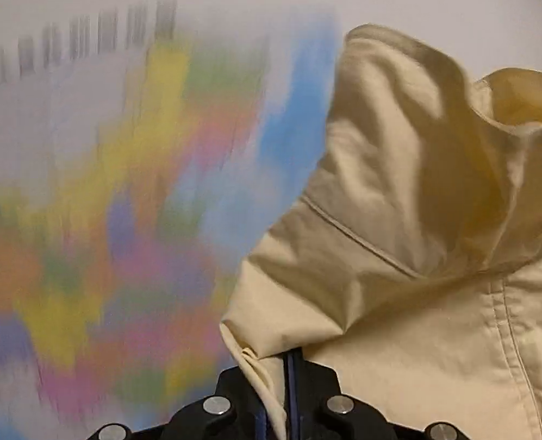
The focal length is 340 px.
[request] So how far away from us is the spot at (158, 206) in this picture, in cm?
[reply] 37.5 cm.
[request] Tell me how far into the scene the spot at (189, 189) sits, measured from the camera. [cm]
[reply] 38.3 cm.
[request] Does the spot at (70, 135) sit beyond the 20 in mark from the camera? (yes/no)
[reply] No.
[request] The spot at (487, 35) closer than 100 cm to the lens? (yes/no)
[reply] Yes.
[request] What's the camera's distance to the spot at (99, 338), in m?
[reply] 0.376 m.
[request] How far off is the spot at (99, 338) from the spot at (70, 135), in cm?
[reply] 25.6 cm.
